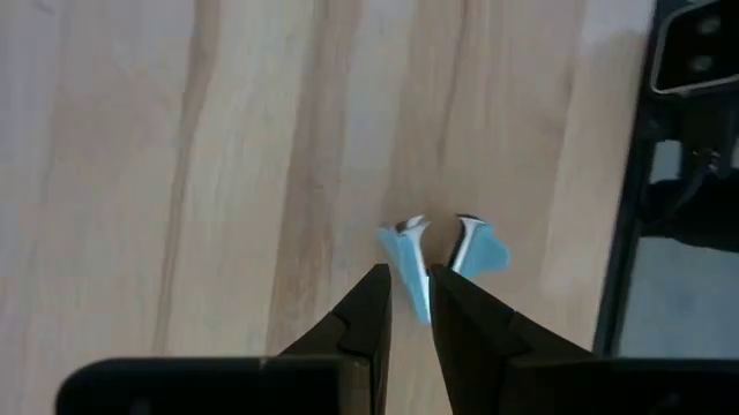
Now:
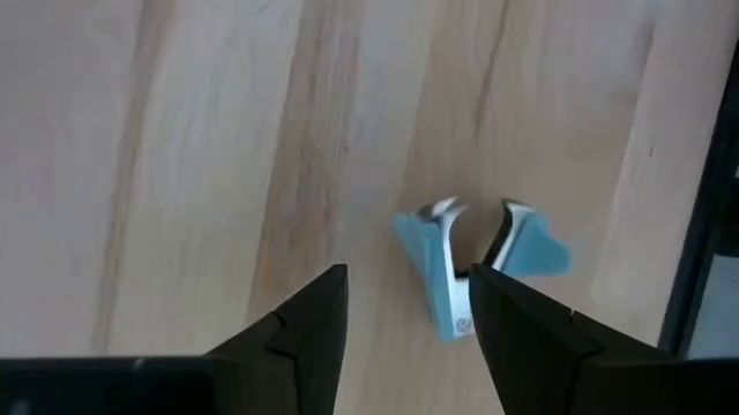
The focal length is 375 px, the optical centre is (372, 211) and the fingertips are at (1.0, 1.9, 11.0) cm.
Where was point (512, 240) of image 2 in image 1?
[467, 245]
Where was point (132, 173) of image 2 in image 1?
[180, 205]
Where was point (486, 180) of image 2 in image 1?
[448, 198]
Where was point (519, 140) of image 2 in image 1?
[472, 166]
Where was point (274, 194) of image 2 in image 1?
[286, 217]
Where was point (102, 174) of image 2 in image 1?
[158, 207]
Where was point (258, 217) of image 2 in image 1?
[275, 234]
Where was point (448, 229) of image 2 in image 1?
[418, 239]
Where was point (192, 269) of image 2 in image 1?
[227, 276]
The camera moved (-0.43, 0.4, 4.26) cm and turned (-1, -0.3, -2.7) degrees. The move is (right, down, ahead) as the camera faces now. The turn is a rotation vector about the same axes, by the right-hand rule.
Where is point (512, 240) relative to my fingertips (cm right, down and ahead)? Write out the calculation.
Same point in image 1: (467, 245)
Lens distortion: small
Without the rotation = (467, 245) rotated by (1, 0.3, 2.7) degrees = (467, 243)
Parallax in x = 467 - 512 = -45 px
Pixels from centre = 467 - 372 = 95 px
Depth = (focal length * move right - pixels from centre * move ahead) / parallax = (375 * (-0.43) - 95 * 4.26) / (-45) = (-161.25 - 404.7) / (-45) = -565.95 / (-45) = 12.6 cm
Right of the camera = (x - centre x) * depth / focal length = (512 - 372) * 12.6 / 375 = 4.7 cm
Down from the camera = (y - centre y) * depth / focal length = (240 - 211) * 12.6 / 375 = 1.0 cm
From the fingertips = (right, down, depth) - fingertips = (4.7, 1.0, 12.6) - (1.0, 1.9, 11.0) = (3.7, -0.9, 1.6) cm
Between the fingers? no
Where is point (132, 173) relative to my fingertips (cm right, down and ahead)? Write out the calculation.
Same point in image 1: (180, 205)
Lens distortion: small
Without the rotation = (180, 205) rotated by (1, 0.3, 2.7) degrees = (183, 190)
Parallax in x = 183 - 132 = 51 px
Pixels from centre = 183 - 372 = -189 px
Depth = (focal length * move right - pixels from centre * move ahead) / parallax = (375 * (-0.43) - (-189) * 4.26) / 51 = (-161.25 - (-805.14)) / 51 = 643.89 / 51 = 12.6 cm
Right of the camera = (x - centre x) * depth / focal length = (132 - 372) * 12.6 / 375 = -8.1 cm
Down from the camera = (y - centre y) * depth / focal length = (173 - 211) * 12.6 / 375 = -1.3 cm
From the fingertips = (right, down, depth) - fingertips = (-8.1, -1.3, 12.6) - (1.0, 1.9, 11.0) = (-9.1, -3.2, 1.6) cm
Between the fingers? no
